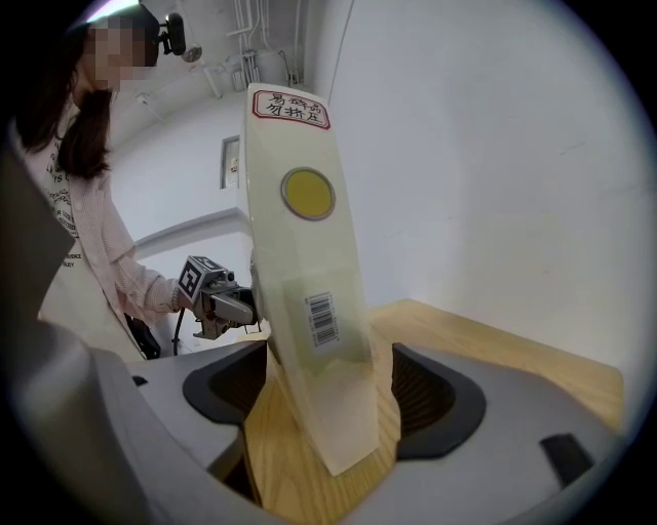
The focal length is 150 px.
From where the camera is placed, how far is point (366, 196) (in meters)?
0.706

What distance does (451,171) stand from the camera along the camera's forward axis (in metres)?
0.280

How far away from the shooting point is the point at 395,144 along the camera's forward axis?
431 millimetres

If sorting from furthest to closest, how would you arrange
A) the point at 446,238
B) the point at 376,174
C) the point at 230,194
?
the point at 230,194, the point at 376,174, the point at 446,238

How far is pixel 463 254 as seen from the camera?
298 millimetres

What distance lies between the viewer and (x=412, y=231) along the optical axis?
1.525 feet

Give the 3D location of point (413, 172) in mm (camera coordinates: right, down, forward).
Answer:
(253, -267, 398)

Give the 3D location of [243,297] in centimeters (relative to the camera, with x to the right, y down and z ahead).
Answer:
(-17.5, 7.6, 28.9)

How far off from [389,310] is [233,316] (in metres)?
0.441

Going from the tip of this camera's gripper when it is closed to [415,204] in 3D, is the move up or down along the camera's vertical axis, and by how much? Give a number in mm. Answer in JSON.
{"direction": "up", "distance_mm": 226}

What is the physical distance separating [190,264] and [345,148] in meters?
0.954

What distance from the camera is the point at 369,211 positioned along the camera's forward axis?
71.8 centimetres

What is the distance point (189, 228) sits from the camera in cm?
108.1

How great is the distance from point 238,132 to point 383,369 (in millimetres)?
1841

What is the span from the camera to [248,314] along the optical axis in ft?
0.684

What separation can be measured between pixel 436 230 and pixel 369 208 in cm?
39.8

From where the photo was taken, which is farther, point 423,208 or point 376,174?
point 376,174

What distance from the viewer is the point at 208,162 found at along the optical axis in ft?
3.332

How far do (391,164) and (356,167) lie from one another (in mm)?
303

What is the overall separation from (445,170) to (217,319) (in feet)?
1.934

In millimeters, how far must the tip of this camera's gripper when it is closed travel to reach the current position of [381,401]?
202

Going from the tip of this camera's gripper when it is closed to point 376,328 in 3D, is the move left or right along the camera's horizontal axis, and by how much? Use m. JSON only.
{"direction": "right", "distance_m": 0.135}

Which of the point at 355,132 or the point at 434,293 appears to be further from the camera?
the point at 355,132

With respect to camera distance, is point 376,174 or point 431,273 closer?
point 431,273

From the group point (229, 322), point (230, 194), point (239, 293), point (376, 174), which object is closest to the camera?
point (229, 322)

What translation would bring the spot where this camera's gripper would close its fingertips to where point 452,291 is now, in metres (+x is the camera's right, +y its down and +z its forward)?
(0.329, 0.028, 0.235)

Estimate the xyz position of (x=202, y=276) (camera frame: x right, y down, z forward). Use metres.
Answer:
(-0.221, 0.027, 0.226)
